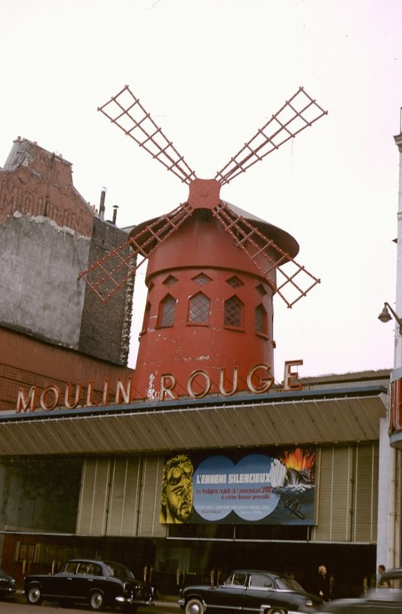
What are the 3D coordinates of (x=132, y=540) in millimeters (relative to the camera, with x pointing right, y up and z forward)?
(-1737, -5923, 23361)

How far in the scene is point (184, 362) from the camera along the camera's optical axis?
25657 millimetres

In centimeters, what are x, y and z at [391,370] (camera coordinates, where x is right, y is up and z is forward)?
(434, -144, 2102)

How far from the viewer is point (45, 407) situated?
80.3 ft

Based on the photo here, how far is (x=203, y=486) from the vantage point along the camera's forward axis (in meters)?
22.0

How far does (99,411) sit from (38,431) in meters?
2.57

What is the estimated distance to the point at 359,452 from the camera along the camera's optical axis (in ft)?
65.5

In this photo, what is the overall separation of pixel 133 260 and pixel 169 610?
57.0 ft

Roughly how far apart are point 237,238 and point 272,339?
10.9 feet

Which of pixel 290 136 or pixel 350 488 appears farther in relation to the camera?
pixel 290 136

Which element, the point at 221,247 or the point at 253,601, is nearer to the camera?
the point at 253,601

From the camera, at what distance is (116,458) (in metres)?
24.0

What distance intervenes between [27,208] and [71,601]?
1566 centimetres

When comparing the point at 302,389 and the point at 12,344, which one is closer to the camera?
the point at 302,389

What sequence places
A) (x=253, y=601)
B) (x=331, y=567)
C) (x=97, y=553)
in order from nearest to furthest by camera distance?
(x=253, y=601)
(x=331, y=567)
(x=97, y=553)

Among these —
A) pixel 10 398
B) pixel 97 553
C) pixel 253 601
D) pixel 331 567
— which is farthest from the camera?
pixel 10 398

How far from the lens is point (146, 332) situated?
2719 centimetres

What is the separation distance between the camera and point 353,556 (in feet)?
65.5

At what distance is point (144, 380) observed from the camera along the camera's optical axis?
26203 millimetres

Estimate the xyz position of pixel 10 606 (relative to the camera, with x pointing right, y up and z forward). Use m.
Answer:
(-3.95, -6.19, 19.05)

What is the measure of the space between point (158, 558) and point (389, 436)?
24.9ft

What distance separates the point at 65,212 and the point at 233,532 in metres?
15.6

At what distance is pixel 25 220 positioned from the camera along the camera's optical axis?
31512 mm
